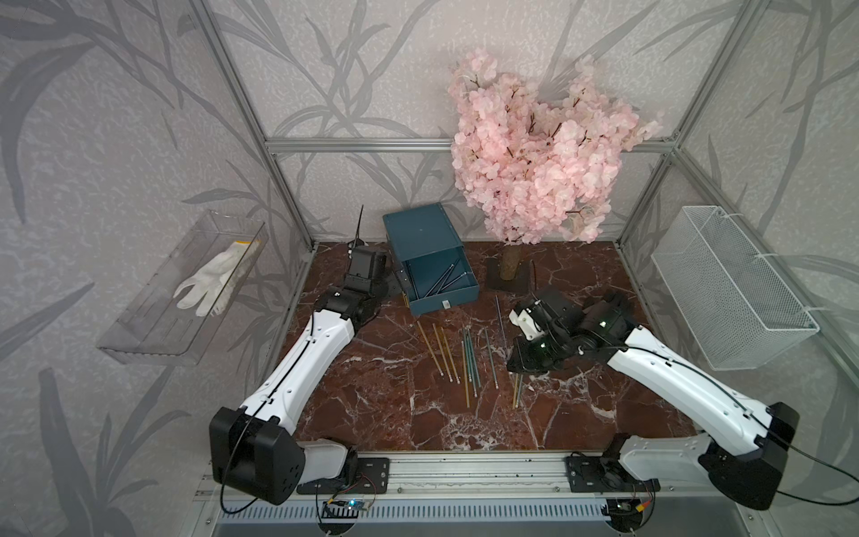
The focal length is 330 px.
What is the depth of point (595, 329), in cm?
48.2
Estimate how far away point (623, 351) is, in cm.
46.3
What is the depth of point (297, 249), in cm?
121.2
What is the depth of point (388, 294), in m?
0.733
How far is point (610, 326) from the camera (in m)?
0.485
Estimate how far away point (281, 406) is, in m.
0.419
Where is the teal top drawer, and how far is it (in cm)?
(444, 280), 91.3 cm
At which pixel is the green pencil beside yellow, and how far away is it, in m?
(519, 398), 0.863 m
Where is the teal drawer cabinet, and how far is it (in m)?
(437, 269), 0.932 m
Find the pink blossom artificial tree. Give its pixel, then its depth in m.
(533, 169), 0.635 m
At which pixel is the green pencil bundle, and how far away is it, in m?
(471, 355), 0.937 m
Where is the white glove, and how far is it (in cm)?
(214, 285), 68.5 cm
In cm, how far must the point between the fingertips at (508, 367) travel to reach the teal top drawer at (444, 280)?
30.7
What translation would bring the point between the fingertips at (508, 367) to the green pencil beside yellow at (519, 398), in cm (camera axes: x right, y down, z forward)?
5.3, 12.8, 15.4
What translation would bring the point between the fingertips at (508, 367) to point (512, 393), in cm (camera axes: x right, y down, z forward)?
3.8, 11.7, 16.3
